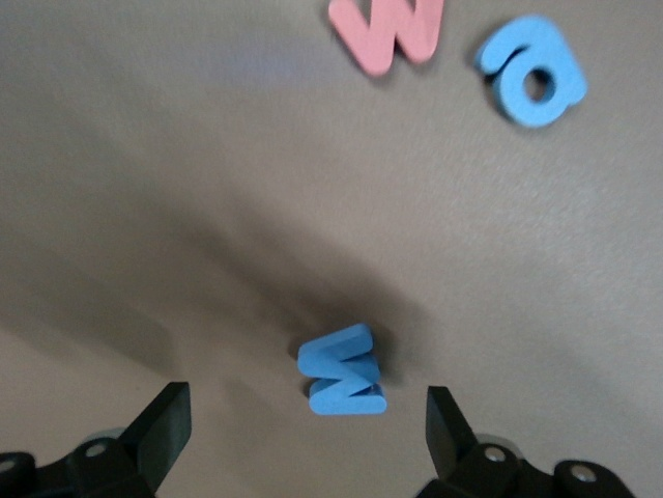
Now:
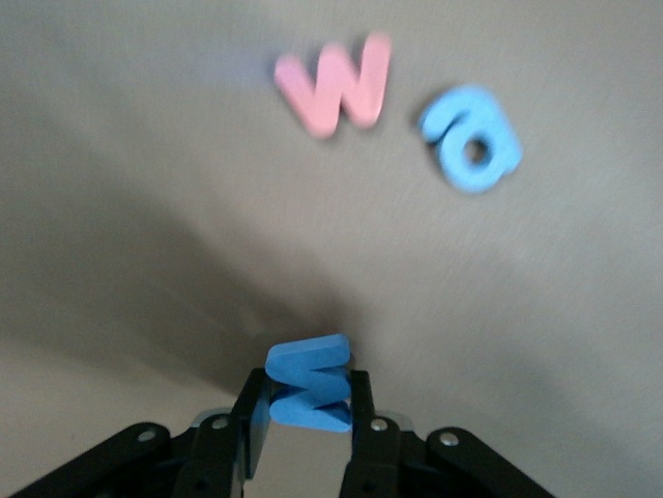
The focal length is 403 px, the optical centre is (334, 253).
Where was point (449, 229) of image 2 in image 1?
[507, 172]
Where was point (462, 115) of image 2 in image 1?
[522, 47]
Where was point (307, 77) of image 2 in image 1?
[361, 13]
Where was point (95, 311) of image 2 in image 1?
[158, 262]
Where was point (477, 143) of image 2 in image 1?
[538, 76]
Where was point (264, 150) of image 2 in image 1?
[318, 95]
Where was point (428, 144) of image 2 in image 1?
[486, 77]
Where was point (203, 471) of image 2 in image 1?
on the gripper
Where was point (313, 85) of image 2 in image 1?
[367, 22]
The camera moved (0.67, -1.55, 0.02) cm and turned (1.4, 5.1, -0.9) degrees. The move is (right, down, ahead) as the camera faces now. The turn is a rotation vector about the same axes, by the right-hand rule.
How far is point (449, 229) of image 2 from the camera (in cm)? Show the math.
In image 1: (507, 172)
Lens distortion: small
Corrected for the turn = (507, 172) rotated by (-1.4, -5.1, 0.9) degrees = (466, 187)
Shift in y = 187 − 229 = -42 px
Pixels from centre = 187 − 253 = -66 px
Depth = (focal length × move down − pixels from centre × move ahead) ÷ shift = (403 × (-1.55) − (-66) × 0.02) ÷ (-42) = (-624.65 − (-1.32)) ÷ (-42) = -623.33 ÷ (-42) = 14.8 cm
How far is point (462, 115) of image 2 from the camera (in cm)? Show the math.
In image 1: (522, 47)
Lens distortion: small
Corrected for the turn = (522, 47) rotated by (-1.4, -5.1, 0.9) degrees = (481, 69)
Shift in y = 69 − 115 = -46 px
Pixels from centre = 69 − 253 = -184 px
Depth = (focal length × move down − pixels from centre × move ahead) ÷ shift = (403 × (-1.55) − (-184) × 0.02) ÷ (-46) = (-624.65 − (-3.68)) ÷ (-46) = -620.97 ÷ (-46) = 13.5 cm
